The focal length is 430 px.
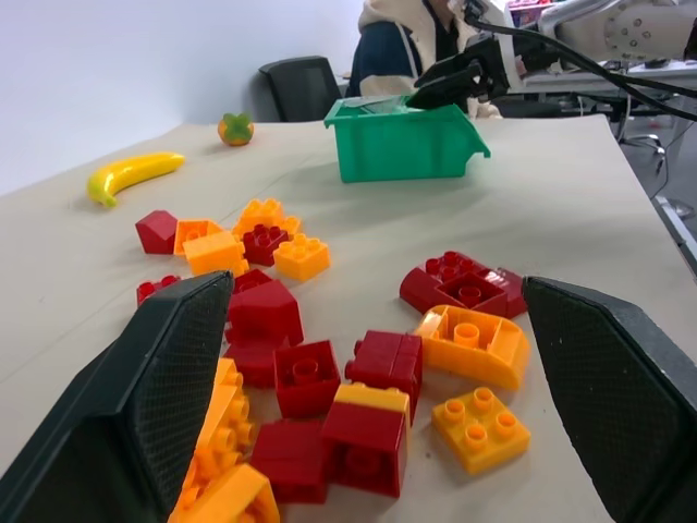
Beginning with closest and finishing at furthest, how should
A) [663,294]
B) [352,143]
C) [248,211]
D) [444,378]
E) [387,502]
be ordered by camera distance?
[387,502] → [444,378] → [663,294] → [248,211] → [352,143]

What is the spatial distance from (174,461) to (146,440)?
11 millimetres

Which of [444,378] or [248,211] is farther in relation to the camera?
[248,211]

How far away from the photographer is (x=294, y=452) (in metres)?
0.174

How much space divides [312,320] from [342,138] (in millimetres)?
252

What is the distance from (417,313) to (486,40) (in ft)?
0.907

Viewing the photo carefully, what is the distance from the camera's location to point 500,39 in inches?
15.16

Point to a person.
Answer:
[403,45]

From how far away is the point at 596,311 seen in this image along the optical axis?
0.074m

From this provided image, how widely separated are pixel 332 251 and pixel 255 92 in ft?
2.493

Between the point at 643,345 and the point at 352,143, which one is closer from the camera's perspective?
the point at 643,345

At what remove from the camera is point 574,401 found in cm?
8.0

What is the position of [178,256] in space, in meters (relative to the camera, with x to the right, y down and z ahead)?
(-0.148, -0.005, 0.374)

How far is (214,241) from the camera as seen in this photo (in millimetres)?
327

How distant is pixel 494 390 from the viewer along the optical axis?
0.690 feet

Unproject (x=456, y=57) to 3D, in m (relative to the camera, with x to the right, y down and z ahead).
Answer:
(0.108, -0.204, 0.423)

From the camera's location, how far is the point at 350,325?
277 millimetres

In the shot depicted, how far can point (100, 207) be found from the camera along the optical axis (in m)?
0.515
